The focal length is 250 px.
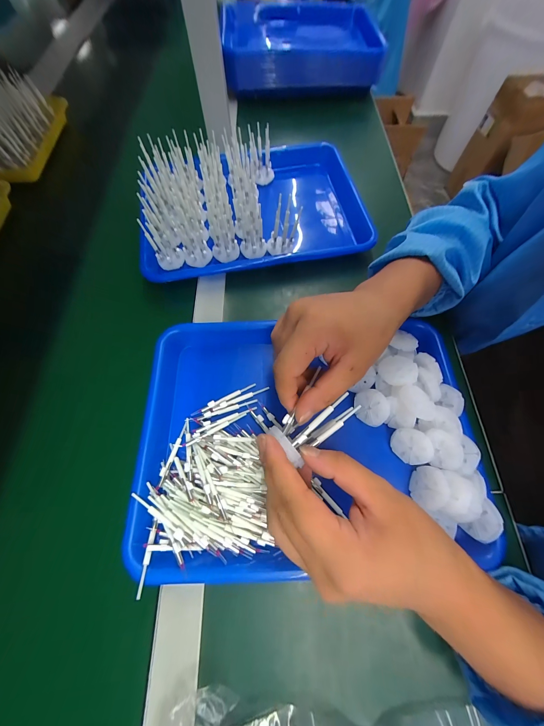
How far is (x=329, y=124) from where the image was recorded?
22.95 inches

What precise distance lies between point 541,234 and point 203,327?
0.331 m

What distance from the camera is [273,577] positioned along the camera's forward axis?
209 mm

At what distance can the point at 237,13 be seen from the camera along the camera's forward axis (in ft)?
1.759

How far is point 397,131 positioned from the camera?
0.903 metres

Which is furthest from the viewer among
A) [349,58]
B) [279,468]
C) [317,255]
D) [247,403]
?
[349,58]

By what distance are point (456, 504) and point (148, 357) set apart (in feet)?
2.640

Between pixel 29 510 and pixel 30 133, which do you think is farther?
pixel 29 510

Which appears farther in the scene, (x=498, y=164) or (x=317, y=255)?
(x=498, y=164)

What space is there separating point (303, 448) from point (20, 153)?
2.199 feet

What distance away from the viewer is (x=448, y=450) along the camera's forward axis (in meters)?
0.232

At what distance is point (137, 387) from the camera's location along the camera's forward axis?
2.562 feet

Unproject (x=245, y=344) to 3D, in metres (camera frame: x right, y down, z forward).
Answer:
(-0.033, -0.023, 0.315)

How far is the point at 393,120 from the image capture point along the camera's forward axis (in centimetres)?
116.4

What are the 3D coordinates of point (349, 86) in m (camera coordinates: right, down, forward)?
(0.167, -0.593, 0.541)

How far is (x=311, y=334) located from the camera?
18.6 centimetres

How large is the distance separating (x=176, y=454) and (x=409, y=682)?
27.7 centimetres

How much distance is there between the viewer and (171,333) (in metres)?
0.296

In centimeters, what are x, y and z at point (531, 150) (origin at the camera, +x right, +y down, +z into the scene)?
(107.0, -87.7, 104.0)

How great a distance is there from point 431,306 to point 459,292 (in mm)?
34

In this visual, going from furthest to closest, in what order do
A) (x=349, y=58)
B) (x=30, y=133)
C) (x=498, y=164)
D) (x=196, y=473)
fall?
(x=498, y=164), (x=349, y=58), (x=30, y=133), (x=196, y=473)

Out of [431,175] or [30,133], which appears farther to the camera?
[431,175]

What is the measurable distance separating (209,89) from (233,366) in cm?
40.9
